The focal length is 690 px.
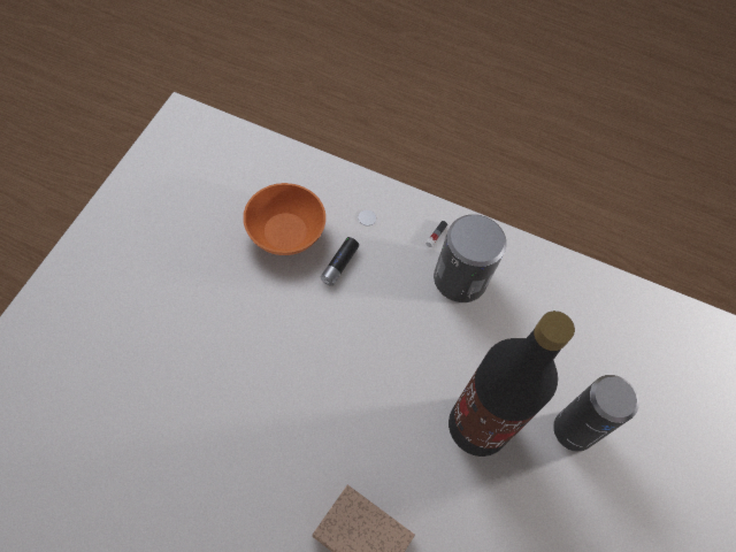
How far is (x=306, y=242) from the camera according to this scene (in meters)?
0.942

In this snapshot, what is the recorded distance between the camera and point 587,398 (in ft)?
2.461

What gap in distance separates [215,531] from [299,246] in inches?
14.69

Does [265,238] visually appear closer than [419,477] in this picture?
No

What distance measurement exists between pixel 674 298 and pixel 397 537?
19.92 inches

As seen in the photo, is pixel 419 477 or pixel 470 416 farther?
pixel 419 477

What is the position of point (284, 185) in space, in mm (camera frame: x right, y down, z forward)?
(-114, -123, 947)

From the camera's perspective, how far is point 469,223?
2.809 feet

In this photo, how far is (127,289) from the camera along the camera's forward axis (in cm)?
89.9

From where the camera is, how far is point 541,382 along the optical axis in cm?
64.6

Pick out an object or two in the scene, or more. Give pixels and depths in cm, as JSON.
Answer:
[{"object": "box", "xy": [360, 527], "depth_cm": 76.3}, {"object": "bowl", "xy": [284, 219], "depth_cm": 96.3}, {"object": "can", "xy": [469, 258], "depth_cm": 83.3}, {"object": "bottle", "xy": [510, 386], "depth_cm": 65.6}]

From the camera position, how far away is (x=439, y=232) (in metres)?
0.966

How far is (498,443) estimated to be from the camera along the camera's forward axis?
2.557 feet

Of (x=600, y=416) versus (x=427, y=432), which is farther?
(x=427, y=432)

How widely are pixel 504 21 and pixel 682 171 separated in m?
0.794

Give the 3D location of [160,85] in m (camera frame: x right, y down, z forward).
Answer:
(-0.643, -0.590, 2.152)

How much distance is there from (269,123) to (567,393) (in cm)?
148.7

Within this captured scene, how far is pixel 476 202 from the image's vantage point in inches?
80.29
